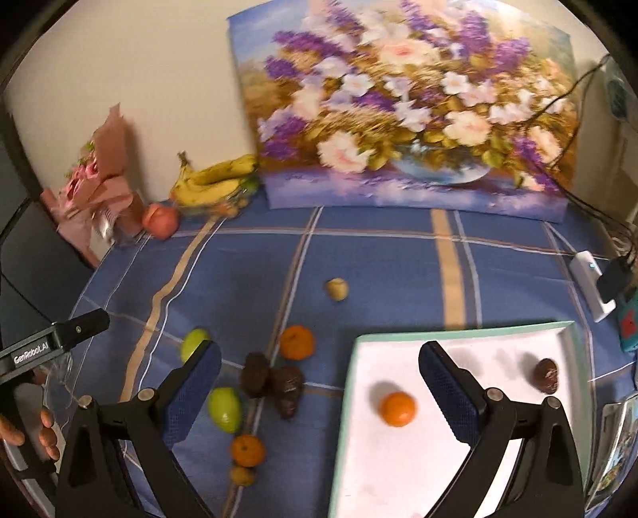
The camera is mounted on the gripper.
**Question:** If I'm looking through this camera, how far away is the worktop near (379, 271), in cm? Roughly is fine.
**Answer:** 31cm

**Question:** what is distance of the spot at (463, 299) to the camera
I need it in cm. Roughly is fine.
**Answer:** 26cm

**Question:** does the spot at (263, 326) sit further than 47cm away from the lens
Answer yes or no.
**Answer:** no

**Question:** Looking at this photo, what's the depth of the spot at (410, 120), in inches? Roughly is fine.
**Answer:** 11in

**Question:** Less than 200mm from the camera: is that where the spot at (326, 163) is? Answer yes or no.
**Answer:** no

